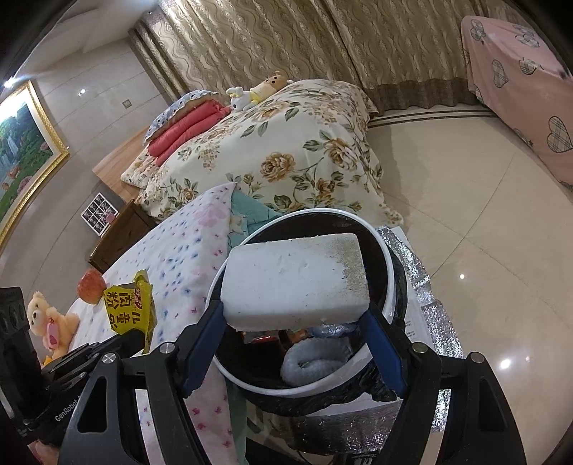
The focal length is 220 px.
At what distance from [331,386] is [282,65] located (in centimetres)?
203.6

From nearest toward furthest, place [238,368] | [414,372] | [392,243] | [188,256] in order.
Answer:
[414,372] < [238,368] < [188,256] < [392,243]

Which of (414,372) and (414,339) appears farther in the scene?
(414,339)

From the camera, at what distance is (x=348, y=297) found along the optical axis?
0.102 m

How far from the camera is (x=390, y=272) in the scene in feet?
0.528

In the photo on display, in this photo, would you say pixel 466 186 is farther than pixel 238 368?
Yes

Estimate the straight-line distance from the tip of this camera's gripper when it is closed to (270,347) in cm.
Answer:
14.3

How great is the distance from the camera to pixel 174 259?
29.8cm

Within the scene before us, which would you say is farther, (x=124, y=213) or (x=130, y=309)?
(x=124, y=213)

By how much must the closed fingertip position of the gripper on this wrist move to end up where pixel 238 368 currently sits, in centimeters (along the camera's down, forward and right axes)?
(8.3, 5.8, -5.3)

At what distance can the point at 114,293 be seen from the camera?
13.4cm

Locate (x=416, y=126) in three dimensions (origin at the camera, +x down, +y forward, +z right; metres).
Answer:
(-0.812, 1.162, 0.852)

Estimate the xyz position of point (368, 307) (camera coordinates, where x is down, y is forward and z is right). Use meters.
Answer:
(0.031, 0.102, 0.038)

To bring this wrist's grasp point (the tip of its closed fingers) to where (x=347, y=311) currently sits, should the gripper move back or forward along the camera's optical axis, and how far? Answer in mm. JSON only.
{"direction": "back", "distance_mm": 28}

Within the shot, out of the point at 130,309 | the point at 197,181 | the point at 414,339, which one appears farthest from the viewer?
the point at 197,181

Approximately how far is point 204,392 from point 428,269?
2.183ft

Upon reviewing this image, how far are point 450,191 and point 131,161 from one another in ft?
7.092

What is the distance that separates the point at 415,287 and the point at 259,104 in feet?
3.339

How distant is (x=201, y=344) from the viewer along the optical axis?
80 millimetres

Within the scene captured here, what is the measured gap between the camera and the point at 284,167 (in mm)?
820

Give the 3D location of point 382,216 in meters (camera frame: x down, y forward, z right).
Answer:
(-0.108, 0.754, 0.333)

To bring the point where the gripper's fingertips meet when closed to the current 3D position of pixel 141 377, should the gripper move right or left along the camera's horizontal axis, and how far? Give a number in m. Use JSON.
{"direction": "left", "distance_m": 0.058}

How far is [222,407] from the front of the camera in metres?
0.155

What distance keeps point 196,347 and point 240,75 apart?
7.110 feet

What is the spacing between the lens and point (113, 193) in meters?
1.251

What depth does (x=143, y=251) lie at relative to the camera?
0.397m

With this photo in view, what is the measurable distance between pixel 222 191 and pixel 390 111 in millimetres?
1721
